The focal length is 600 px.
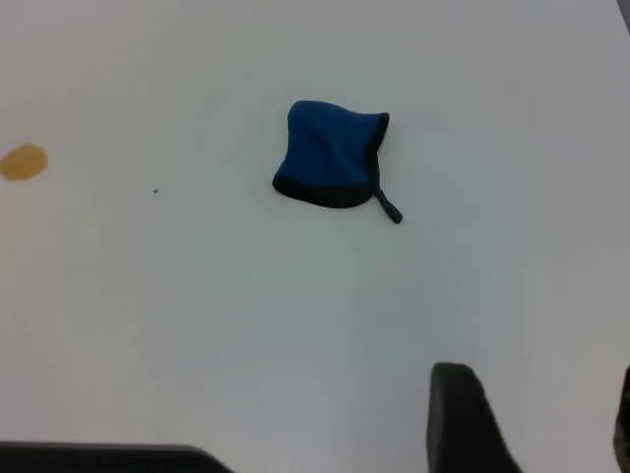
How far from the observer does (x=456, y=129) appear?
0.638m

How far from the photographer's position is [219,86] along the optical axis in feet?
2.218

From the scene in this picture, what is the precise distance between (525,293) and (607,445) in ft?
0.449

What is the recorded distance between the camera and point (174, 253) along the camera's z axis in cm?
56.0

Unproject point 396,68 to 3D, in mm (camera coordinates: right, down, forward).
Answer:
(99, -198, 689)

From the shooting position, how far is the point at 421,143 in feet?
2.061

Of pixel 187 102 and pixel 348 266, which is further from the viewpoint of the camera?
pixel 187 102

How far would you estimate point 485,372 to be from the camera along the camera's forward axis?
0.496 meters

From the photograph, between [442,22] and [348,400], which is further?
[442,22]

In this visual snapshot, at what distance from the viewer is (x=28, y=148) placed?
0.630 metres

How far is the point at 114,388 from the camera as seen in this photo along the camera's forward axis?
19.38 inches

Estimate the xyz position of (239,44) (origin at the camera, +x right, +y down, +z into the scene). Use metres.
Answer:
(-0.083, -0.233, 0.714)

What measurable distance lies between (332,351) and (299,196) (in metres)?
0.163

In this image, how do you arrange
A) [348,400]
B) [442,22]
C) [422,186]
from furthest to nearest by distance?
[442,22], [422,186], [348,400]

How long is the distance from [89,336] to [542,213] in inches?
16.98

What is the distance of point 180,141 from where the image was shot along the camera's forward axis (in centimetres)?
63.3

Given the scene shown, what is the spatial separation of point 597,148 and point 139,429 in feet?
1.689

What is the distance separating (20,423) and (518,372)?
402 millimetres

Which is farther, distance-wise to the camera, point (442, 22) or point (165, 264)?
point (442, 22)

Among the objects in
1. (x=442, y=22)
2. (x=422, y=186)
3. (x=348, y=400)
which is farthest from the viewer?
(x=442, y=22)

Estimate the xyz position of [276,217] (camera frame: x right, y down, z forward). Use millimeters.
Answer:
(-33, -24, 580)

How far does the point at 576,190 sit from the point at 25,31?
0.652 meters

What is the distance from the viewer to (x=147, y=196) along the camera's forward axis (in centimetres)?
59.5
